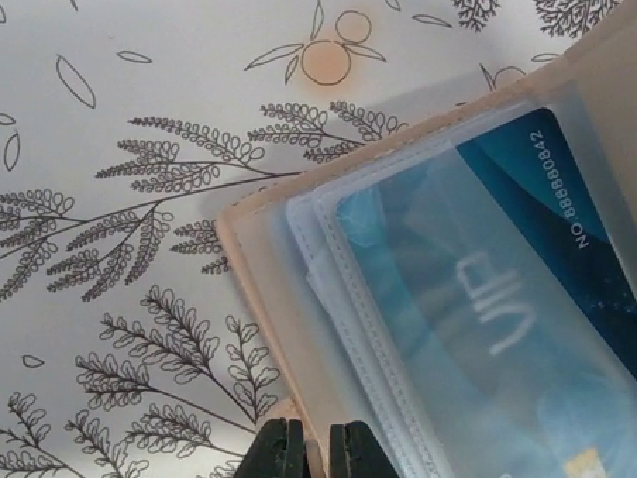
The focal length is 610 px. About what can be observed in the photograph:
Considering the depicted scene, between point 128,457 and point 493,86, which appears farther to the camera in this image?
point 493,86

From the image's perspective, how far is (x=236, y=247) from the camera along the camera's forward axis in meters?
0.132

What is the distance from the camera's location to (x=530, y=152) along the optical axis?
12.8 cm

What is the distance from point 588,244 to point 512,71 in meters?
0.048

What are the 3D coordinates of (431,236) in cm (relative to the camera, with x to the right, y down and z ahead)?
(2.3, -0.1, 12.3)

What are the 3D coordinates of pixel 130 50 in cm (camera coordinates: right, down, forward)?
(-4.1, -4.1, 13.1)

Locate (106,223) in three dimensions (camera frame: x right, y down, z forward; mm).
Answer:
(-45, -3, 129)

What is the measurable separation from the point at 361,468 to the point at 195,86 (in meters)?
0.091

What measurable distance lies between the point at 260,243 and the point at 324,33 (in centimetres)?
5.1

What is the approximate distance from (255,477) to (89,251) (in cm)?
7.3

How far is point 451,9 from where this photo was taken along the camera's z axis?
0.147 metres

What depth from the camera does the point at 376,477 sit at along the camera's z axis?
72mm

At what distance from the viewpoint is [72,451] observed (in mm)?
125

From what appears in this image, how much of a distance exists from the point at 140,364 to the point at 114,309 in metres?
0.013

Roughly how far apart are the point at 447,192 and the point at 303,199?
29 millimetres

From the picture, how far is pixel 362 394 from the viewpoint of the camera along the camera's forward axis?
12.2 cm

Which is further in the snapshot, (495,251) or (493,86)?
(493,86)

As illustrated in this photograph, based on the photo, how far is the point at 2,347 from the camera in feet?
0.404

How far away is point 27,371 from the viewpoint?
124 millimetres

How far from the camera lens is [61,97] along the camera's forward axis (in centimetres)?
12.8
